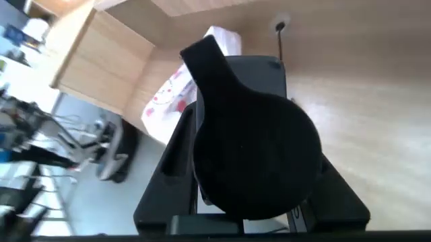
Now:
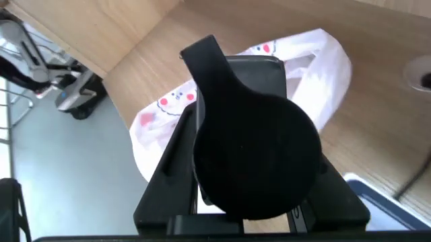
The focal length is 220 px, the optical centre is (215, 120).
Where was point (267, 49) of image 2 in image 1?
hidden
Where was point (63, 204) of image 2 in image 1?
out of view
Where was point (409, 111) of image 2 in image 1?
[274, 49]
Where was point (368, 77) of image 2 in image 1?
[255, 43]
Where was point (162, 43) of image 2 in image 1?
[150, 76]
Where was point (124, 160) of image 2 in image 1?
hidden
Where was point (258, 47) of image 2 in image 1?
hidden
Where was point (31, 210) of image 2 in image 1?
out of view
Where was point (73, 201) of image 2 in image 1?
out of view
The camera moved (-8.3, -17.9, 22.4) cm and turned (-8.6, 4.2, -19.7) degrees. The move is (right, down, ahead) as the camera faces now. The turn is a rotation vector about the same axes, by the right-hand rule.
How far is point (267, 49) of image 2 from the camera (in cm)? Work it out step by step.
Match in image 1: hidden, so can't triangulate
Estimated depth ~ 33.9 cm
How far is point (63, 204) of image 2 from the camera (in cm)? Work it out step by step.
Match in image 1: out of view, so can't triangulate
Estimated depth ~ 156.6 cm
